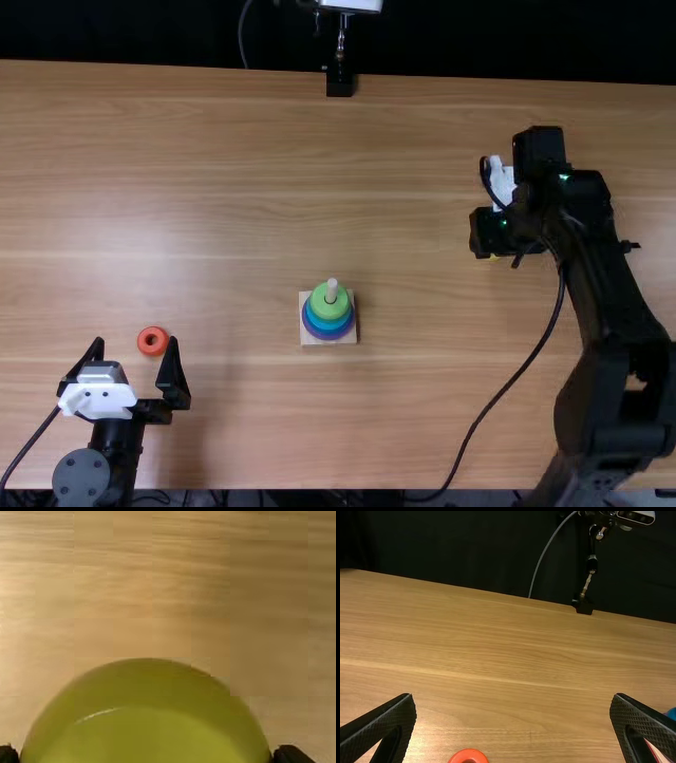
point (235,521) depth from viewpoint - 143 mm
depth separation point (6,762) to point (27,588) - 62 mm
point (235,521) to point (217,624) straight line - 33 mm
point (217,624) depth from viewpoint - 154 mm
